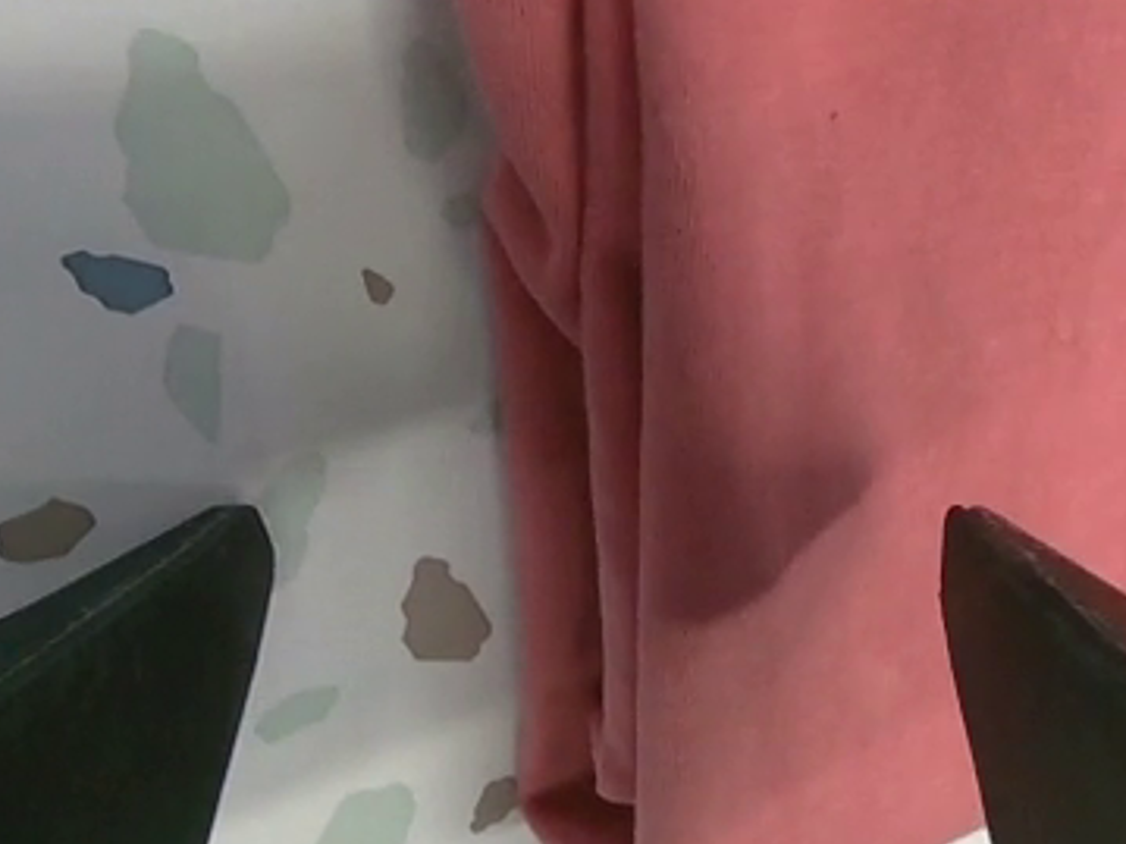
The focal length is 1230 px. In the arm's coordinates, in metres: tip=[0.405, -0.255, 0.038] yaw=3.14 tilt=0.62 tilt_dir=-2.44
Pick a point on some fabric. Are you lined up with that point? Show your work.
Fabric: at (1055, 10)
Going straight down, the gripper lands at: (598, 528)
Error right in the image: about 0.054 m
Error up in the image: about 0.058 m
Image right, in the arm's axes = (cos(yaw), sin(yaw)) = (cos(3.14), sin(3.14)) = (-1.000, 0.002)
Image up, in the arm's axes = (-sin(yaw), cos(yaw)) = (-0.002, -1.000)
Move = error right * image right + error up * image up = 0.054 * (-1.000, 0.002) + 0.058 * (-0.002, -1.000) = (-0.054, -0.058) m
New position = tip + move = (0.405, -0.255) + (-0.054, -0.058) = (0.351, -0.313) m
Length of the move = sqrt((-0.054)^2 + (-0.058)^2) = 0.079 m
Lined up (within 0.02 m)? 0.079 >= 0.02, so no
